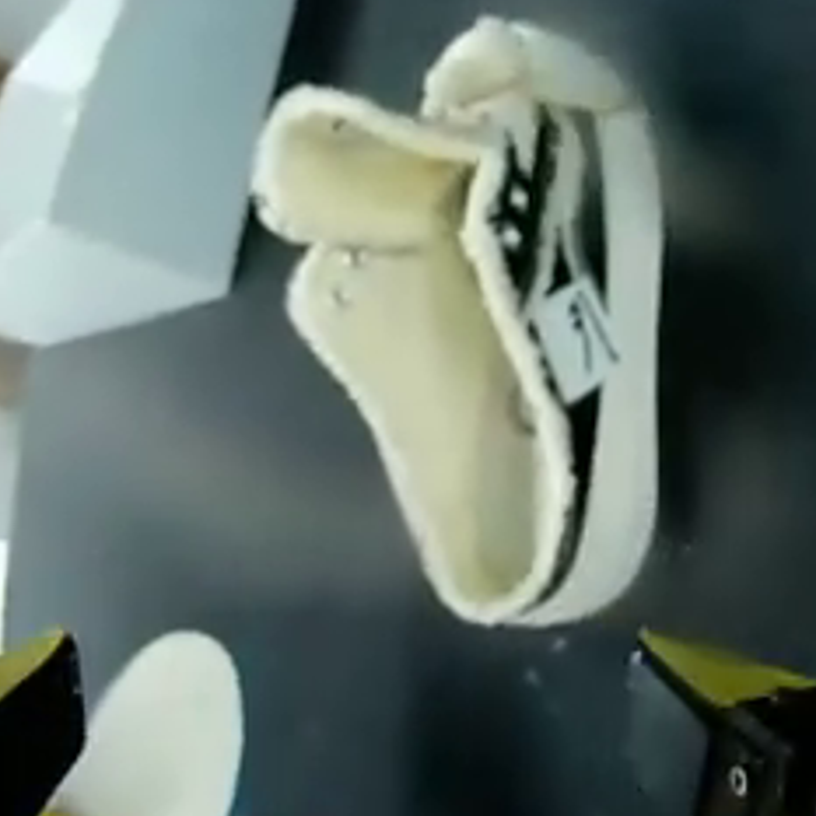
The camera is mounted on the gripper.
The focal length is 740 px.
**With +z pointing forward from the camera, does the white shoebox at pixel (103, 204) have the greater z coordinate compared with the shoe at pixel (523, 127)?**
yes

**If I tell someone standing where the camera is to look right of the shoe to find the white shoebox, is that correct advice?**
no

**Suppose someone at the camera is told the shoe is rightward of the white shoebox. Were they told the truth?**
yes

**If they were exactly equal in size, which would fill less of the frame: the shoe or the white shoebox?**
the white shoebox

